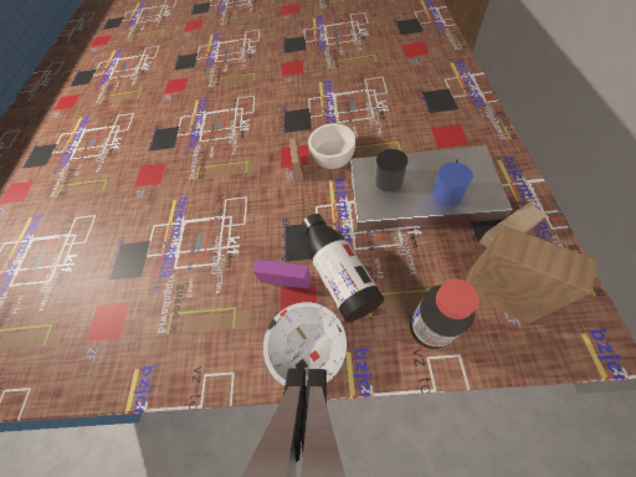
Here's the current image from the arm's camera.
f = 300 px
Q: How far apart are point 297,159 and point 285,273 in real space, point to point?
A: approximately 6.9 inches
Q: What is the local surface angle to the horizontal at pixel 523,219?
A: approximately 0 degrees
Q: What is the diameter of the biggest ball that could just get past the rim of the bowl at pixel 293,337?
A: approximately 3.1 inches
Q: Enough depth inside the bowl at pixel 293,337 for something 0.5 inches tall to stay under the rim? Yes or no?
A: yes
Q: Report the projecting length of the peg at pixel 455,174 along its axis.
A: approximately 1.5 inches
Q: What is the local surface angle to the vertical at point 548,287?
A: approximately 0 degrees
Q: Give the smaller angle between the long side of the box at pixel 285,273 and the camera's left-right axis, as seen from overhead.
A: approximately 10 degrees
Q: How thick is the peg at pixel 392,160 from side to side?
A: approximately 1.5 inches
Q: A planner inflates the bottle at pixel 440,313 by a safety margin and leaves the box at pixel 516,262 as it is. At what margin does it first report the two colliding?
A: approximately 1.3 inches
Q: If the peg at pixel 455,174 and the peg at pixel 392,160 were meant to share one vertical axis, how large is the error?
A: approximately 3.1 inches
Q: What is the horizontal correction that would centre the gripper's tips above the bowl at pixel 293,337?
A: approximately 2.3 inches
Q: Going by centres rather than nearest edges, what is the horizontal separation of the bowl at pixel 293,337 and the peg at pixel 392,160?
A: approximately 9.6 inches
